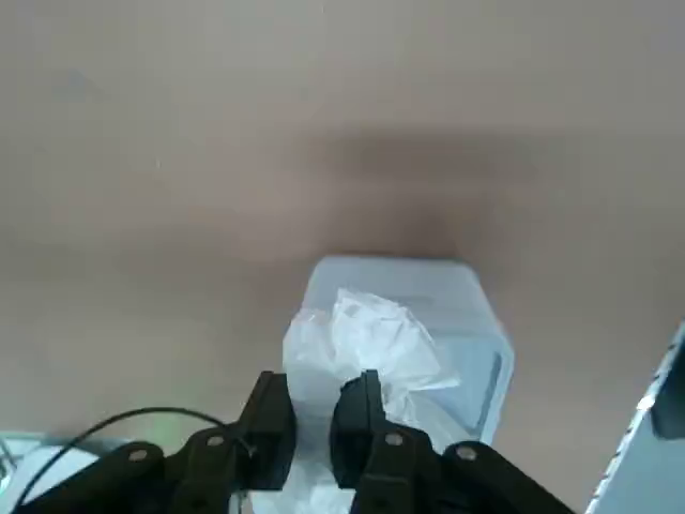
(1) What's the z-distance of the spot at (330, 196) from the camera (metres)?
Solution: 0.345
(2) How far is the spot at (179, 213) from me, looking through this camera (metres)?
Solution: 0.361
(3) Is the spot at (45, 414) less than 1 m from the camera? Return a boolean.
Solution: True
